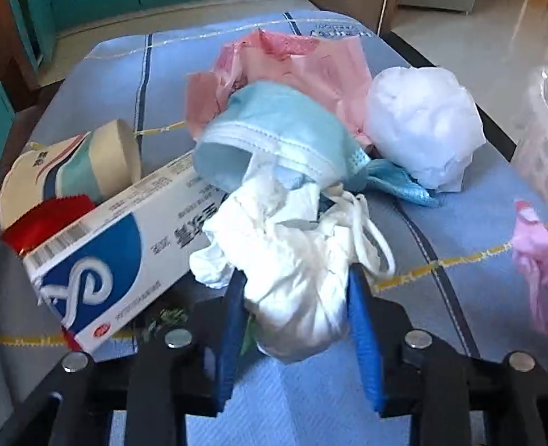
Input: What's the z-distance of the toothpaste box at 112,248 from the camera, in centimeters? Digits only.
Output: 14.3
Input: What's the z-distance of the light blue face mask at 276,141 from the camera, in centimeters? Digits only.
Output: 14.2
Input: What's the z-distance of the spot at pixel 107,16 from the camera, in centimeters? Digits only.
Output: 127.4
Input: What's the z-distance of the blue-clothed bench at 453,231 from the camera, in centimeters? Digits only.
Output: 19.8
